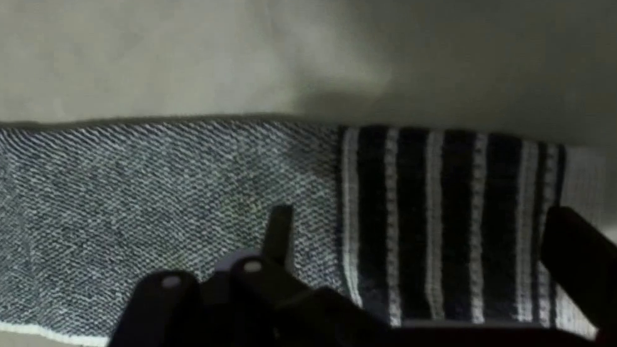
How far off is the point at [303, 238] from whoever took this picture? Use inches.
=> 9 inches
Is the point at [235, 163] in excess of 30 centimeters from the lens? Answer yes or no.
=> no
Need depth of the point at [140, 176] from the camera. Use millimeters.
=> 272 millimeters
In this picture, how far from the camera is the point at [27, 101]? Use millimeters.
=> 322 millimeters
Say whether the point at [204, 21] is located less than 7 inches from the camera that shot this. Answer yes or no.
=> no
